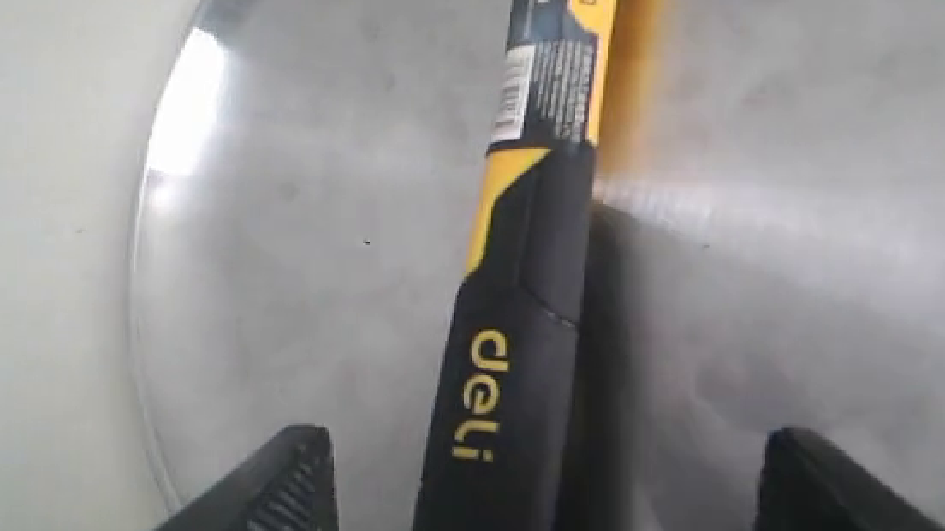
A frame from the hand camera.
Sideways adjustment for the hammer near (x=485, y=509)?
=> The sideways correction needed to align the end effector with the hammer near (x=485, y=509) is 0.013 m to the left.
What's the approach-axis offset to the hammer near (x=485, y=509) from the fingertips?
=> The fingertips would come level with the hammer near (x=485, y=509) after a forward move of 0.034 m.
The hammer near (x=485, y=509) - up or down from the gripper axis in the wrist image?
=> In the wrist camera frame, the gripper points at the hammer near (x=485, y=509) by going down.
